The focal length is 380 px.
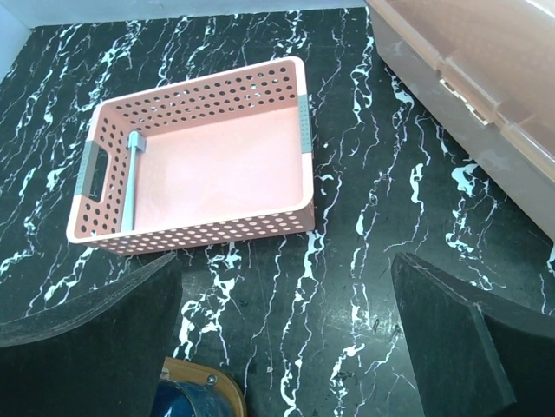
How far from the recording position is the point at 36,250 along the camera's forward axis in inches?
22.12

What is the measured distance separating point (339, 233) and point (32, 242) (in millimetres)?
458

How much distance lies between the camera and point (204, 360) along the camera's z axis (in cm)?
42.4

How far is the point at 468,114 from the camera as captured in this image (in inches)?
14.33

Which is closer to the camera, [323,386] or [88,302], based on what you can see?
[88,302]

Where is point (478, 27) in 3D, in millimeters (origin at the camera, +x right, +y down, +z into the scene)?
(163, -146, 296)

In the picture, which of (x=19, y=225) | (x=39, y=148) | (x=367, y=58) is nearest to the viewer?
(x=367, y=58)

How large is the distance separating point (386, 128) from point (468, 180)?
0.122 m

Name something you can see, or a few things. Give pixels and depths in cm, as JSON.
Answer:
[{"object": "salmon box", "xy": [532, 113], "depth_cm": 28.9}, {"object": "slim grey stick", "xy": [131, 182], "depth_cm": 54.6}]

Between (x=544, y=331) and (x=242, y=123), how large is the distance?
0.513 metres

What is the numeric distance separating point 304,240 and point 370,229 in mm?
78

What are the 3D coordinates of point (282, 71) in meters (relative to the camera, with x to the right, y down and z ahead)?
(0.007, -0.173, 0.478)

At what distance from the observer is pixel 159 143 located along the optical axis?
0.575 m

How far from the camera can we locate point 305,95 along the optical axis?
1.412 ft

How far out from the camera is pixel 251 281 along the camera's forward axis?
44.7 cm

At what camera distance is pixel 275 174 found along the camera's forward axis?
1.623 ft

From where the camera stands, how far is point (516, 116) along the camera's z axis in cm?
30.8

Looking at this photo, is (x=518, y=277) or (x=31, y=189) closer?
(x=518, y=277)
